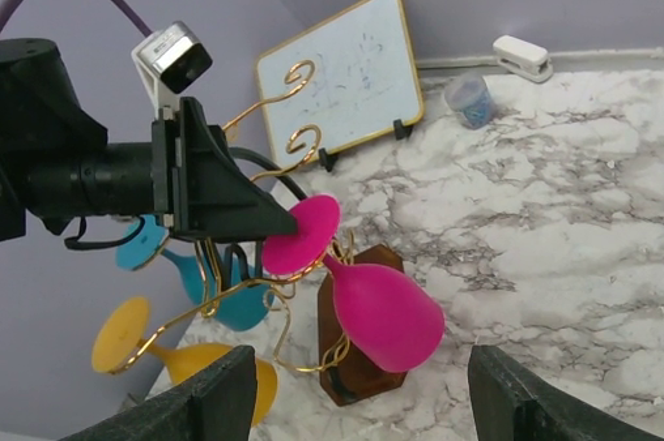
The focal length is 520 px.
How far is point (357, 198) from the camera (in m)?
0.810
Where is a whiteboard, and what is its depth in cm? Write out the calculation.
Location: (362, 88)
Edges: (317, 25), (360, 141)
Apparent span = sqrt((360 - 317)**2 + (141 - 25)**2) = 124 px
Real span ~ 21.2 cm
Distance from the camera = focal length * real span / apparent span = 520 * 21.2 / 124 = 88.9 cm
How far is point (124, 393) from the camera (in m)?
0.892
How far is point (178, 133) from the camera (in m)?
0.367
